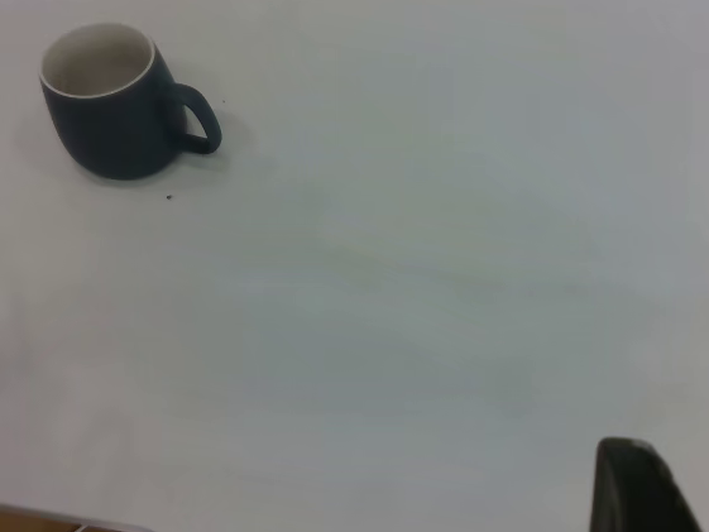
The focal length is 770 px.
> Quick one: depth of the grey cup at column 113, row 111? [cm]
About 51.2 cm from the camera.
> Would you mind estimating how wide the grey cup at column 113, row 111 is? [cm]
Around 8.9 cm across.
